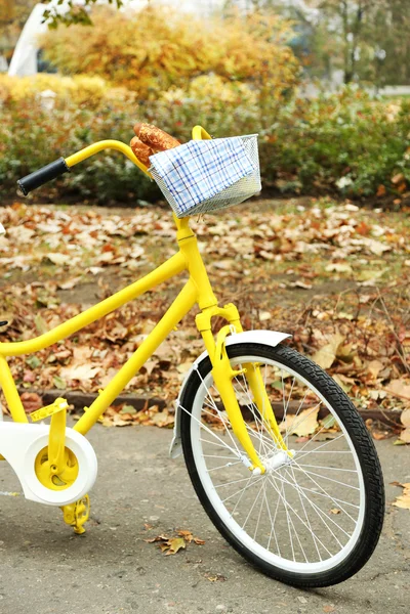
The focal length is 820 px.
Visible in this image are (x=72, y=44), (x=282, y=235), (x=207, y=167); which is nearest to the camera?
(x=207, y=167)

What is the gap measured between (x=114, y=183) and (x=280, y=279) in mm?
3379

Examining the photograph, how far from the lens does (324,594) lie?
8.02 ft

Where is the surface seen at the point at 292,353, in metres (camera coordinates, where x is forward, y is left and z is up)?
(2.38, -0.25, -0.13)

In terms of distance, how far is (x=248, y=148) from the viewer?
2311mm

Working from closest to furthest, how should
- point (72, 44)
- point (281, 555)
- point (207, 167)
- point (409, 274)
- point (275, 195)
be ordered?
point (207, 167) → point (281, 555) → point (409, 274) → point (275, 195) → point (72, 44)

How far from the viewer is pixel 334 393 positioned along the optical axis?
231 centimetres

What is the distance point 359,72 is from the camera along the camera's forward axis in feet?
58.4

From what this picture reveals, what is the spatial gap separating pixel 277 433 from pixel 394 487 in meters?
0.80

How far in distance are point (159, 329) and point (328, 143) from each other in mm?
6153

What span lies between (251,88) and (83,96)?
8.57 ft

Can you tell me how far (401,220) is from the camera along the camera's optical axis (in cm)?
691

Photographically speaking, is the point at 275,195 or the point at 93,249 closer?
the point at 93,249

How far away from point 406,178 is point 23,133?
408 cm

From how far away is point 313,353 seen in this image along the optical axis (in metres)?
3.91

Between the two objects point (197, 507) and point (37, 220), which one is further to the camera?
point (37, 220)

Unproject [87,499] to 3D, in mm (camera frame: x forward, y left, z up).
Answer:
(2746, 391, -644)

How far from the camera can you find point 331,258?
5.78 meters

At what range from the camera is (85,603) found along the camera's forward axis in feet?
7.89

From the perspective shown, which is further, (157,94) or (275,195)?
(157,94)

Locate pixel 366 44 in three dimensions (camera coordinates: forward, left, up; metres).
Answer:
(17.58, -3.45, 5.61)

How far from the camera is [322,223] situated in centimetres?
659

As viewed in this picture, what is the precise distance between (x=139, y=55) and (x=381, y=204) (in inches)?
281
